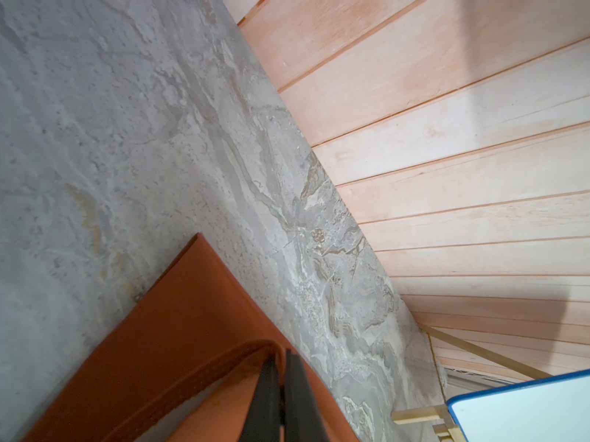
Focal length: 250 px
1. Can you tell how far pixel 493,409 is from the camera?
about 331 millimeters
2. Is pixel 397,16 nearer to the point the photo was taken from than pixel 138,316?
no
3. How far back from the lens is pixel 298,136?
about 257 millimeters
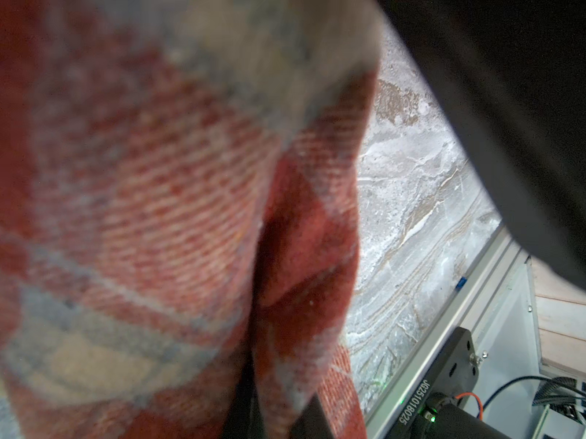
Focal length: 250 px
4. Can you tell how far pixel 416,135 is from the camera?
about 212 millimeters
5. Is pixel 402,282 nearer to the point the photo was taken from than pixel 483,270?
yes
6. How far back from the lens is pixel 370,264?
about 184 millimeters
